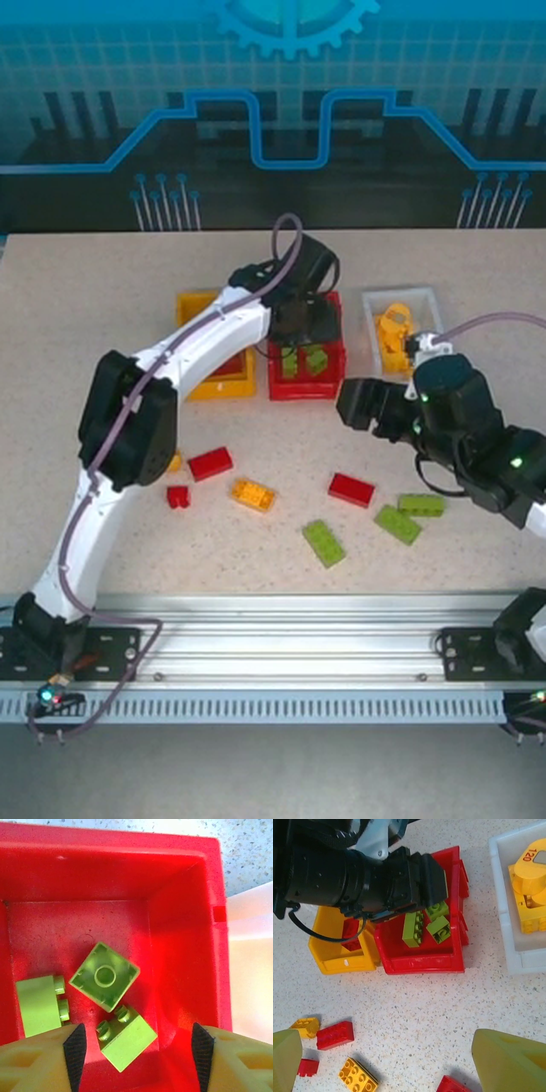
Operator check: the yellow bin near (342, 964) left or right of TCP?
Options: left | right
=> left
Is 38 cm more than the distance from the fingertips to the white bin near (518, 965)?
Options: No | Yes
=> Yes
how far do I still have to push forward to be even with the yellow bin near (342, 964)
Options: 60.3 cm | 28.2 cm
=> 28.2 cm
